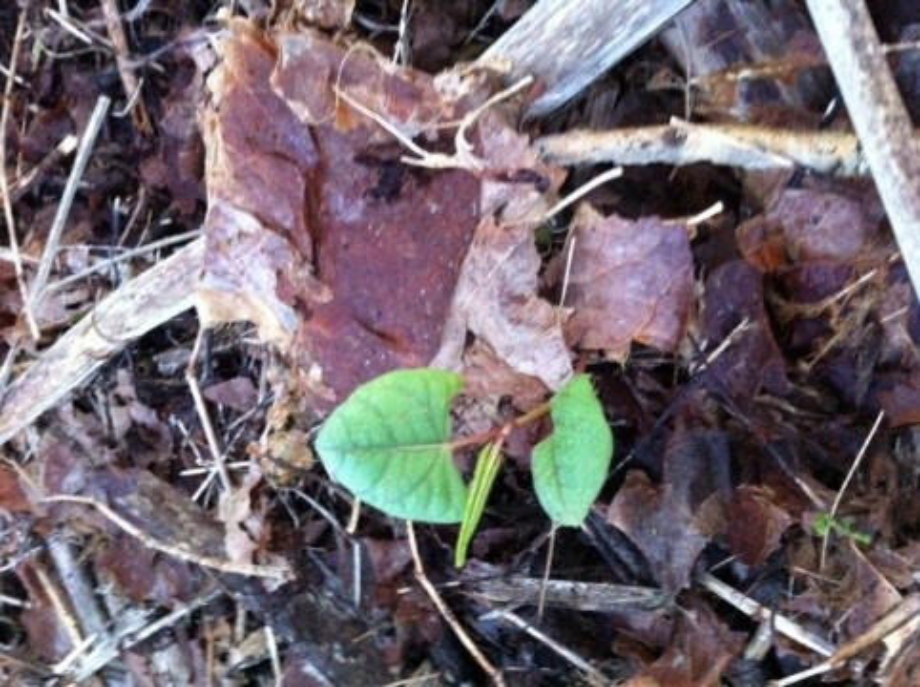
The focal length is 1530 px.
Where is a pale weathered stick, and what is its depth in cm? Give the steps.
Pixel: (710, 147)
Edges: (535, 144), (859, 151)
Size in pixels = sqrt((859 - 535)^2 + (151 - 144)^2) = 324 px
Physical size: about 7.4 cm
Depth = focal length * physical size / size in pixels = 1530 * 7.4 / 324 = 34.9 cm
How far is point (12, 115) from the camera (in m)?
0.422
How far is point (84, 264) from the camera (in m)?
0.417
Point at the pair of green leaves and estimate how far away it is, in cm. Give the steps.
Pixel: (420, 449)
Edges: (317, 441), (611, 457)
Size in pixels = sqrt((611 - 317)^2 + (457 - 441)^2) = 294 px
Physical size: about 6.7 cm
Depth = focal length * physical size / size in pixels = 1530 * 6.7 / 294 = 34.9 cm
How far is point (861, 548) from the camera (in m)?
0.361
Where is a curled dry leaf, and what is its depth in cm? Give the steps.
Pixel: (367, 214)
Edges: (210, 81), (562, 382)
Size in pixels = sqrt((562 - 210)^2 + (382 - 81)^2) = 463 px
Physical size: about 10.8 cm
Depth = focal length * physical size / size in pixels = 1530 * 10.8 / 463 = 35.7 cm
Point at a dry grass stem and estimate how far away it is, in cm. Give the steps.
Pixel: (178, 546)
Edges: (46, 497), (289, 579)
Size in pixels = sqrt((289 - 46)^2 + (579 - 497)^2) = 256 px
Physical size: about 6.7 cm
Depth = focal length * physical size / size in pixels = 1530 * 6.7 / 256 = 40.0 cm
